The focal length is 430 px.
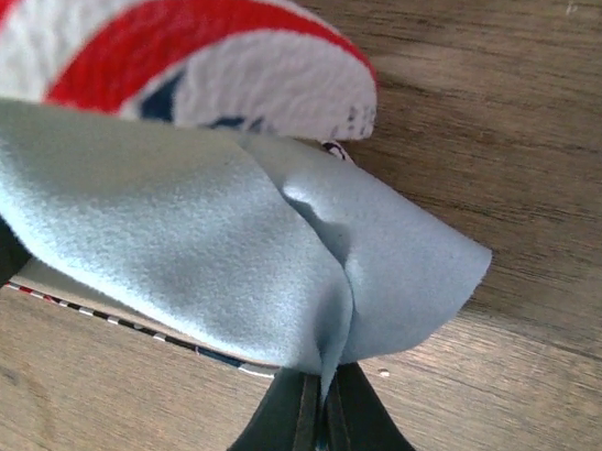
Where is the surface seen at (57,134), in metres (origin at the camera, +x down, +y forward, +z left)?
(-0.016, 0.074, 0.042)

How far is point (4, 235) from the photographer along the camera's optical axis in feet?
0.351

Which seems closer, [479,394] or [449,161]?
[449,161]

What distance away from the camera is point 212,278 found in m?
0.076

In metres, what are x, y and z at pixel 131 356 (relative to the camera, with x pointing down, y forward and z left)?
(0.049, 0.162, 0.063)

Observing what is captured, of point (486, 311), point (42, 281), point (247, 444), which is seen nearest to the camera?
point (247, 444)

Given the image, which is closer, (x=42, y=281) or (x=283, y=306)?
(x=283, y=306)

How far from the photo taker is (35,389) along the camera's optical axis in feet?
0.668

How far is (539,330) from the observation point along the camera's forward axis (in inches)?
3.80

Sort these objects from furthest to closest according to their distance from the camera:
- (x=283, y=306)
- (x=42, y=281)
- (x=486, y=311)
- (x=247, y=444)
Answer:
(x=42, y=281) → (x=486, y=311) → (x=283, y=306) → (x=247, y=444)

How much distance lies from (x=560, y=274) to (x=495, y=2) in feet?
0.185

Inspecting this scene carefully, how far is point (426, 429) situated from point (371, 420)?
70 mm

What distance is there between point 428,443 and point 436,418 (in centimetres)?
1.1

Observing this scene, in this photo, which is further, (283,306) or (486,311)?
(486,311)

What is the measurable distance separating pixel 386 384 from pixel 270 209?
0.071m

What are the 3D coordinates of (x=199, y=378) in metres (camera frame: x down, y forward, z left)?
(0.054, 0.152, 0.035)

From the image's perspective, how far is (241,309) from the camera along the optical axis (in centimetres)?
7.8

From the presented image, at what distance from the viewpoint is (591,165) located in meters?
0.079

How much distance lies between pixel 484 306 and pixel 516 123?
1.68 inches

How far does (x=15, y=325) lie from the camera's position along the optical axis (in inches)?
7.31

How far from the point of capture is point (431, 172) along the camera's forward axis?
0.091 meters

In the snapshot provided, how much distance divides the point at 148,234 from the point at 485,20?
2.81 inches

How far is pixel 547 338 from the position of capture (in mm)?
96
